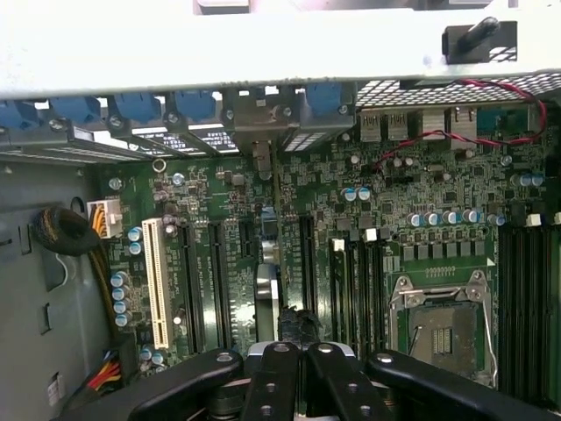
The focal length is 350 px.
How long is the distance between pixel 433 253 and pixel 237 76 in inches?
8.05

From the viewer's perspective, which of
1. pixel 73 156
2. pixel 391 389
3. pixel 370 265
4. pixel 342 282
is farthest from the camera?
pixel 370 265

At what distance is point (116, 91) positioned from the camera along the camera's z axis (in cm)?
8.4

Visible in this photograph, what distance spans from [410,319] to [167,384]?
8.11 inches

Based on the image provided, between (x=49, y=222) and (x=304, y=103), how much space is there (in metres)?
0.14

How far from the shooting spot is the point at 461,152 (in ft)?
0.78

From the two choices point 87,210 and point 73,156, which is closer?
point 73,156

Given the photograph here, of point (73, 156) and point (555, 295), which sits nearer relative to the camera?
point (73, 156)

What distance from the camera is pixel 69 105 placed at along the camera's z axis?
4.30 inches

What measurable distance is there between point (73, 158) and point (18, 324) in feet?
0.28

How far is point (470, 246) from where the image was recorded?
245 mm

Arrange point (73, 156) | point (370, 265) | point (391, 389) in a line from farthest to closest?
point (370, 265)
point (73, 156)
point (391, 389)

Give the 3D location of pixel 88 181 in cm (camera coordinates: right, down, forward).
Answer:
(-12.7, -2.2, 22.7)

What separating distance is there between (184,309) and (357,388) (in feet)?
0.59

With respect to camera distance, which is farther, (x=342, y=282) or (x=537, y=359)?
(x=537, y=359)

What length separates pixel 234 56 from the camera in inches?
3.29

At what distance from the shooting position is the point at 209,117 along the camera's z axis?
0.392 ft

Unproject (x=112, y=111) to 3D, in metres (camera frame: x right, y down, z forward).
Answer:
(-0.059, -0.036, 0.122)

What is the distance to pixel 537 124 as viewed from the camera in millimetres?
219

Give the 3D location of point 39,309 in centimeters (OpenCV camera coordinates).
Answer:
(-12.2, 4.8, 17.3)

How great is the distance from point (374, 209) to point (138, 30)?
0.19 meters

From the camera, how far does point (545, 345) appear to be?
10.09 inches

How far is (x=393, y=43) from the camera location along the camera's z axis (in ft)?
0.28
